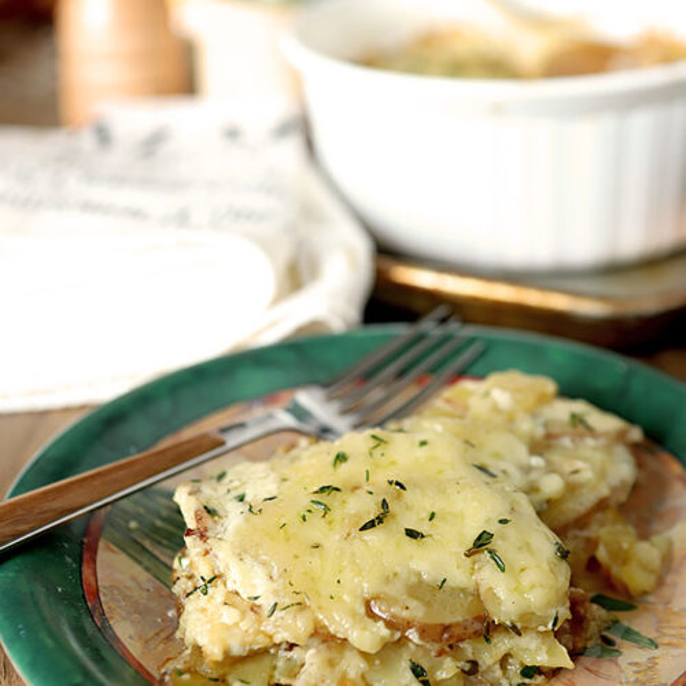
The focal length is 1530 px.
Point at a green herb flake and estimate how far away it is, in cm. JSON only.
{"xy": [631, 635], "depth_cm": 40.3}
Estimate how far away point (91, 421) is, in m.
0.470
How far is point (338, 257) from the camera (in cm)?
58.8
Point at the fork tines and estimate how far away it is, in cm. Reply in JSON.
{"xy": [405, 369], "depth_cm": 52.3}
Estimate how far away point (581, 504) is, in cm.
42.5
